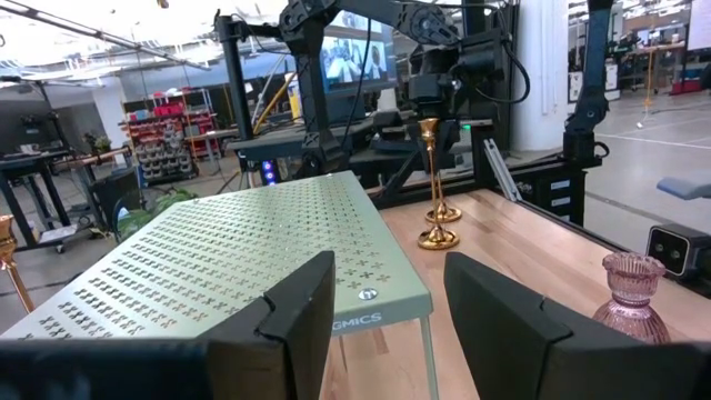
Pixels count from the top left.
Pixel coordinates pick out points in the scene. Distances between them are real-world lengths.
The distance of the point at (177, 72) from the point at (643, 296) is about 445.2 centimeters.
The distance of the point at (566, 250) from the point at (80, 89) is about 468.3 centimeters.
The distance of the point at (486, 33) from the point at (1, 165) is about 366.8 centimeters.
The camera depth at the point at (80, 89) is 370.6 centimeters.
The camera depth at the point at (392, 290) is 19.1 centimeters.
